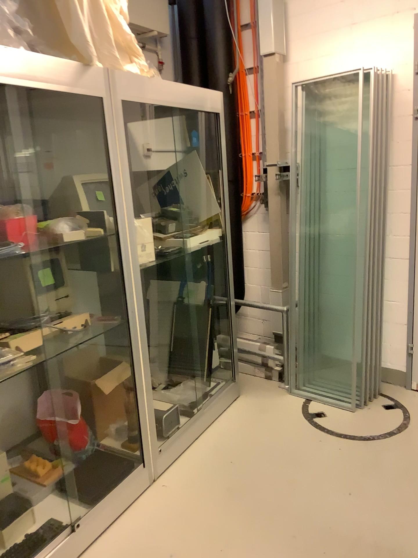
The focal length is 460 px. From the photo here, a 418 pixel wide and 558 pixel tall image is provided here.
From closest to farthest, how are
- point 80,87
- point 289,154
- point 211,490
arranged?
1. point 80,87
2. point 211,490
3. point 289,154

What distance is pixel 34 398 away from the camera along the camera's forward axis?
2.53 meters

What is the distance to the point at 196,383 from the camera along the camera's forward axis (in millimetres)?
3141

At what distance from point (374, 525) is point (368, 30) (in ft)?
8.93

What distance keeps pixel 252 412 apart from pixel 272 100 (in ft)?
7.19

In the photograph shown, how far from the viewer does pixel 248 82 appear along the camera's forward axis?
11.4 ft

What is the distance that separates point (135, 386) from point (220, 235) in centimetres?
118

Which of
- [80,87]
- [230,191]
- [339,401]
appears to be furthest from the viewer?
[230,191]

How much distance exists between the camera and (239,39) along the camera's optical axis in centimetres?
341

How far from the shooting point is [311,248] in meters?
3.23

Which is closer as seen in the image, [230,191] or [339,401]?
[339,401]

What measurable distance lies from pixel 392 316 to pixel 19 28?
2696mm

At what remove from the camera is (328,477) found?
7.56 ft

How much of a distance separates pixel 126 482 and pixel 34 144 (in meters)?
1.90

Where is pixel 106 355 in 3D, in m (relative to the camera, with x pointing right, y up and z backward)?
(-0.60, -0.49, -2.76)

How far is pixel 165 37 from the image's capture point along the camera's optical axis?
338 cm

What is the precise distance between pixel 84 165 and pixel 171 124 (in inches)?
24.2

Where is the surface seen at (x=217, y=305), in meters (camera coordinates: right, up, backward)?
(0.07, -0.23, -3.29)

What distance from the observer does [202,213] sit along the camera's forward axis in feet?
9.42

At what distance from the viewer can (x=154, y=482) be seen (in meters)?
2.37

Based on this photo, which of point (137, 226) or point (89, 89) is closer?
point (89, 89)

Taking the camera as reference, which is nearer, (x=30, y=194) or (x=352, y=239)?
(x=30, y=194)

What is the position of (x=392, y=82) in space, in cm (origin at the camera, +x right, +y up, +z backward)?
(112, 115, -282)
